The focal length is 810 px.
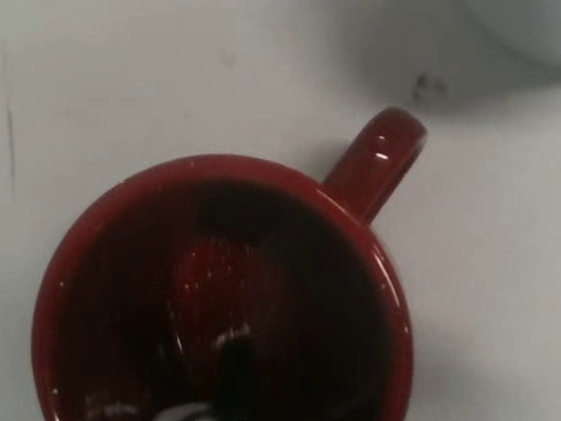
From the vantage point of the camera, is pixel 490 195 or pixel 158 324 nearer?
pixel 158 324

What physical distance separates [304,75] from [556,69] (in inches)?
3.25

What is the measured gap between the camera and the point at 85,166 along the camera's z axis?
0.30 metres

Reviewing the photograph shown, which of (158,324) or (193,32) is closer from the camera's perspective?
(158,324)

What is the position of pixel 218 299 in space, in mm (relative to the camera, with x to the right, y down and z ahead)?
(-18, 26, 233)

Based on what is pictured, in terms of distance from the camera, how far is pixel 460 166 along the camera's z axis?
0.28 meters

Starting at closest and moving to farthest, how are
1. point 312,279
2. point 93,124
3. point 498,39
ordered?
1. point 312,279
2. point 498,39
3. point 93,124

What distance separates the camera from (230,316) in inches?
9.19

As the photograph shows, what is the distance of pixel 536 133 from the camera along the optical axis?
0.887 feet

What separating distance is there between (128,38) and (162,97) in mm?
25

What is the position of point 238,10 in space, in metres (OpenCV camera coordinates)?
(-0.015, -0.071, 0.291)

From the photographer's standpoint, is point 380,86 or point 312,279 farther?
point 380,86

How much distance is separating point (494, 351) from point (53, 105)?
0.18 meters

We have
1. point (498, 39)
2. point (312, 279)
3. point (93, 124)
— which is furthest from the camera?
point (93, 124)

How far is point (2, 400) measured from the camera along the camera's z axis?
30.5cm

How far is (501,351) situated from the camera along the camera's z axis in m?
0.27

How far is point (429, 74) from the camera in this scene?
0.28 meters

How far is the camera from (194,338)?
0.23 meters

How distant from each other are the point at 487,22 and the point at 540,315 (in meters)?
0.10

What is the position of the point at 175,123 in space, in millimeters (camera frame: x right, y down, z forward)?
(-38, -32, 294)

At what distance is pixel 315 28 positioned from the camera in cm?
28.6

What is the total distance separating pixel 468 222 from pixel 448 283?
0.02m

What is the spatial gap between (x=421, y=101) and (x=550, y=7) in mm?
92
